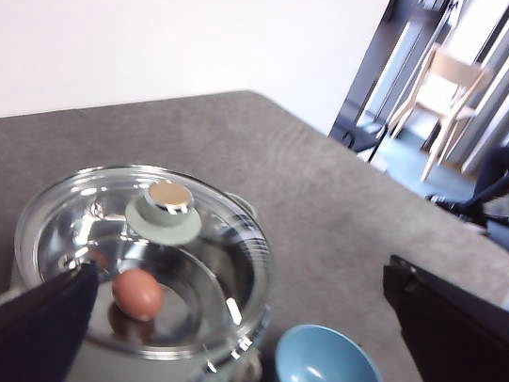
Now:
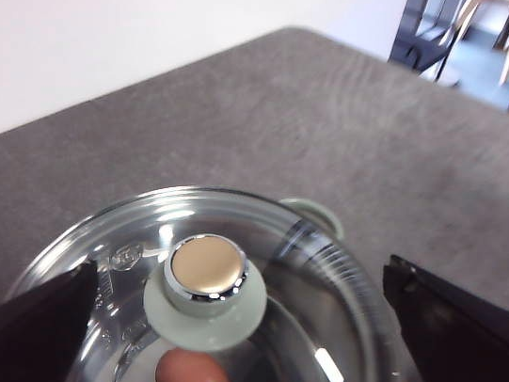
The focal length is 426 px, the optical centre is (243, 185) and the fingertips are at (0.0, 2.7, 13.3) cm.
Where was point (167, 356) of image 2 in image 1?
[123, 271]
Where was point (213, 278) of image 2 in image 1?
[172, 202]
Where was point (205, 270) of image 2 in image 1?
[168, 197]
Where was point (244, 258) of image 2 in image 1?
[191, 198]
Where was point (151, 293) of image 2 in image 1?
[130, 210]
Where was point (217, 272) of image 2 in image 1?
[174, 200]
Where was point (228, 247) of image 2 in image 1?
[184, 191]
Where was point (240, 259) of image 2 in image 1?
[189, 198]
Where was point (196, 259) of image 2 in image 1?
[164, 191]
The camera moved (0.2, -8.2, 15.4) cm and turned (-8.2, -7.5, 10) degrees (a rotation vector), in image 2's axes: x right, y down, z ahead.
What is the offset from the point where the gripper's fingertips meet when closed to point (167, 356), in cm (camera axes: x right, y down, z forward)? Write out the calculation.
Same point in image 1: (123, 271)
Lens distortion: small
Corrected for the turn = (123, 271) rotated by (8.2, 7.5, -10) degrees = (194, 222)
Disparity in y = 222 - 356 = -134 px
Pixels from centre = 222 - 185 = 37 px
Depth = (focal length * move down - pixels from centre * move ahead) / disparity = (426 * (-8.2) - 37 * 15.4) / (-134) = (-3493.2 - 569.8) / (-134) = -4063 / (-134) = 30.3 cm
Right of the camera = (x - centre x) * depth / focal length = (167 - 243) * 30.3 / 426 = -5.4 cm
Down from the camera = (y - centre y) * depth / focal length = (356 - 185) * 30.3 / 426 = 12.2 cm
Offset = (right, down, depth) - fingertips = (-5.4, 12.2, 30.3) - (0.0, 2.7, 13.3) = (-5.4, 9.5, 17.0) cm
Between the fingers? no
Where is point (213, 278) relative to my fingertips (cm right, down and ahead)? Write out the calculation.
Same point in image 1: (172, 202)
Lens distortion: small
Corrected for the turn = (172, 202) rotated by (8.2, 7.5, -10) degrees = (227, 148)
Disparity in y = 148 - 278 = -130 px
Pixels from centre = 148 - 185 = -37 px
Depth = (focal length * move down - pixels from centre * move ahead) / disparity = (426 * (-8.2) - (-37) * 15.4) / (-130) = (-3493.2 - (-569.8)) / (-130) = -2923.4 / (-130) = 22.5 cm
Right of the camera = (x - centre x) * depth / focal length = (213 - 243) * 22.5 / 426 = -1.6 cm
Down from the camera = (y - centre y) * depth / focal length = (278 - 185) * 22.5 / 426 = 4.9 cm
Offset = (right, down, depth) - fingertips = (-1.6, 4.9, 22.5) - (0.0, 2.7, 13.3) = (-1.6, 2.2, 9.2) cm
Between the fingers? no
